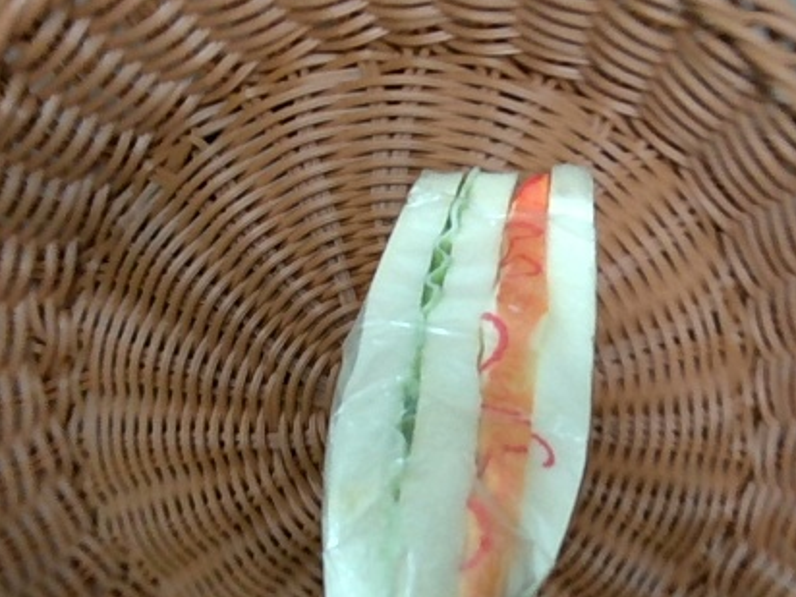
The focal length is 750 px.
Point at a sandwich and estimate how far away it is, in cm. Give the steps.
Pixel: (462, 468)
Edges: (325, 482), (576, 496)
Apparent span = √((576 - 325)² + (496 - 482)²) = 251 px
Real span ≈ 4.8 cm
Distance = focal length · real span / apparent span = 750 · 4.8 / 251 = 14.3 cm
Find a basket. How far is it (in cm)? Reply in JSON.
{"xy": [107, 391], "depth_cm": 23.8}
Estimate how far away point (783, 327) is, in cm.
22.0
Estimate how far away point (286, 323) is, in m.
0.236
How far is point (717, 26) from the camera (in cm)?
17.8
